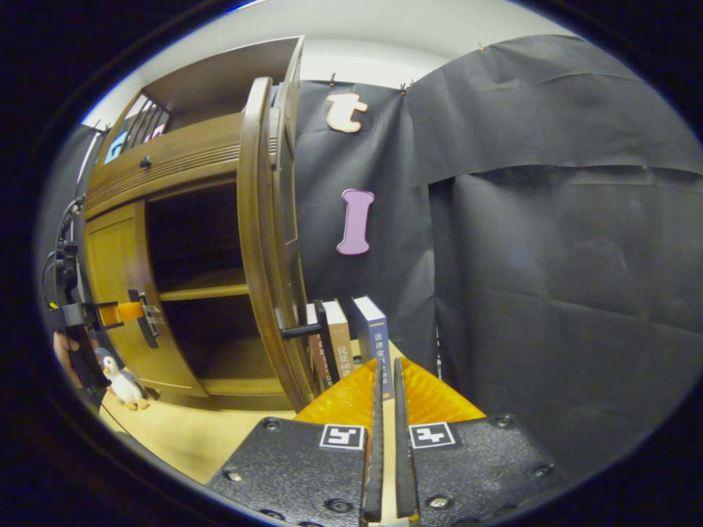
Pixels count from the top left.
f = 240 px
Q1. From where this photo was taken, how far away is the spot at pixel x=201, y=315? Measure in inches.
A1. 29.2 in

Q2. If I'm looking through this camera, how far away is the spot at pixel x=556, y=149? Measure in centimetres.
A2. 31.8 cm

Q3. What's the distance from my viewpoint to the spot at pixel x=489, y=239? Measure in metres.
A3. 0.611 m

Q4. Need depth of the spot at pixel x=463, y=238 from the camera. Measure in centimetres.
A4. 74.3 cm

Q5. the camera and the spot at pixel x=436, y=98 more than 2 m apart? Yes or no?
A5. No

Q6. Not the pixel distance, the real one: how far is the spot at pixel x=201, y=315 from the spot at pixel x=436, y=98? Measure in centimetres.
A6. 137.0 cm

